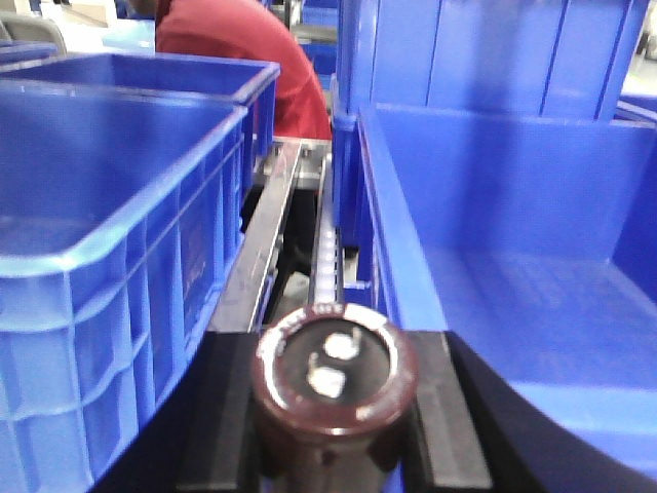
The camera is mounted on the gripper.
Given 80cm, is point column 502, row 102 nearer the camera than that? (Y/N)
Y

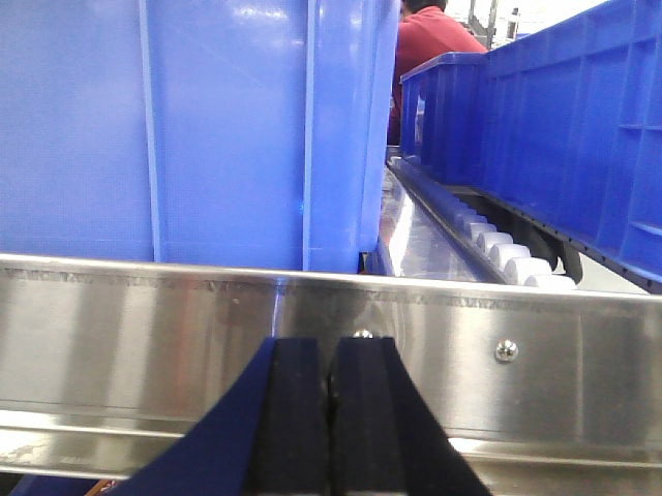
Given 80cm, is the roller track at column 497, row 242 nearer the camera than that? (Y/N)
Y

